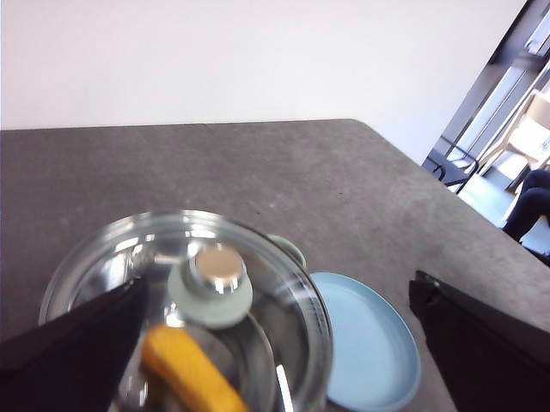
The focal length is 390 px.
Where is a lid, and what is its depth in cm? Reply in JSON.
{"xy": [224, 283], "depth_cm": 30.4}
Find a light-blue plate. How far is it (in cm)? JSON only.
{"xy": [375, 375], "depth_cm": 50.3}
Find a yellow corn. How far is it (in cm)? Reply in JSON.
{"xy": [170, 352], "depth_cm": 10.7}
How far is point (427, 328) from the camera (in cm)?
9.5
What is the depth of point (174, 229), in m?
0.409
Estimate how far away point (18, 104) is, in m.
0.624
